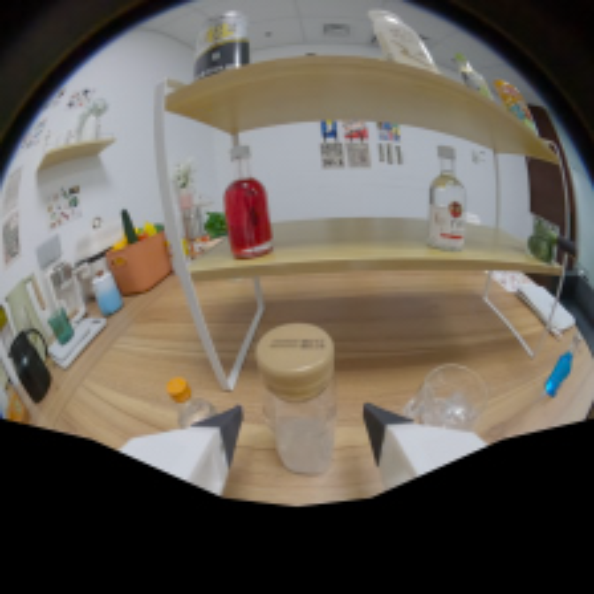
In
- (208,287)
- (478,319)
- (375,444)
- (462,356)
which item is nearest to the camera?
(375,444)

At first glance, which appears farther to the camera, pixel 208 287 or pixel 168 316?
pixel 208 287

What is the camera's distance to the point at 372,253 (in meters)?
0.179

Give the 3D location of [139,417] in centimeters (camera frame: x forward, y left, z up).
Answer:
(21.6, 20.4, -15.4)

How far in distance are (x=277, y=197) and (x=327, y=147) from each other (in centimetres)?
62.4

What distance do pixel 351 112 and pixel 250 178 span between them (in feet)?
0.614

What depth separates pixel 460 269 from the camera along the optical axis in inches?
6.39

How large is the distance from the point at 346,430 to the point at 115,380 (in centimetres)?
35.3

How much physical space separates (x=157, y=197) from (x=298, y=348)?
137.8 cm

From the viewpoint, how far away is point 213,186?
1.747 m

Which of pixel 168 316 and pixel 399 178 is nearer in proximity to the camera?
pixel 168 316

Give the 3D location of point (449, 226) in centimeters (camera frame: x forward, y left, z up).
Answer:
(16.2, -13.2, 6.3)

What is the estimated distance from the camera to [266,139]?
1.611 meters

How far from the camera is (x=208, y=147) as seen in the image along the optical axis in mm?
1559

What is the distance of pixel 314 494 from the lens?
14.4cm

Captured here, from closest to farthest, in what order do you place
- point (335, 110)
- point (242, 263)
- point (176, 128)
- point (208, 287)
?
point (242, 263)
point (335, 110)
point (208, 287)
point (176, 128)

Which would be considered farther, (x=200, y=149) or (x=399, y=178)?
(x=399, y=178)

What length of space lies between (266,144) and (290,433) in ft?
6.800

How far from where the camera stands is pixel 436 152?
147.2 cm

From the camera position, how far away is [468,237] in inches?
8.69

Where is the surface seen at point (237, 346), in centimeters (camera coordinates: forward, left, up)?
(34.5, 9.2, -7.3)

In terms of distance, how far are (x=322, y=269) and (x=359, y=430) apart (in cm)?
16.4

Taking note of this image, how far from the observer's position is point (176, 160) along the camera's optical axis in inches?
45.98
